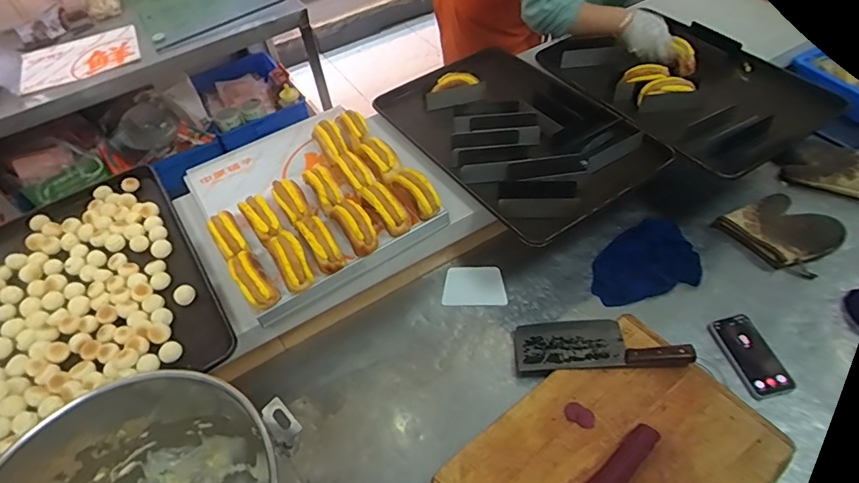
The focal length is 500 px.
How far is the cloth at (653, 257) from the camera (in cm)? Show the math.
Edges: (591, 285), (700, 256)
True size ≈ 23.7 cm
Apparent size = √((700 - 591)² + (285 - 256)²) = 113 px
Distance from the camera = focal length · true size / apparent size = 500 · 23.7 / 113 = 104.9 cm
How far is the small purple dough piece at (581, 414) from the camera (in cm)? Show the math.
Edges: (564, 407), (595, 422)
True size ≈ 5.8 cm
Apparent size = √((595 - 564)² + (422 - 407)²) = 34 px
Distance from the camera = focal length · true size / apparent size = 500 · 5.8 / 34 = 85.3 cm
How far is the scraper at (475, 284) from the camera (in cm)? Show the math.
Edges: (442, 294), (506, 293)
True size ≈ 13.4 cm
Apparent size = √((506 - 442)² + (294 - 293)²) = 64 px
Distance from the camera = focal length · true size / apparent size = 500 · 13.4 / 64 = 104.7 cm
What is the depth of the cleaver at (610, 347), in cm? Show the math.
Edges: (513, 359), (693, 347)
True size ≈ 32.9 cm
Apparent size = √((693 - 513)² + (359 - 347)²) = 180 px
Distance from the camera = focal length · true size / apparent size = 500 · 32.9 / 180 = 91.4 cm
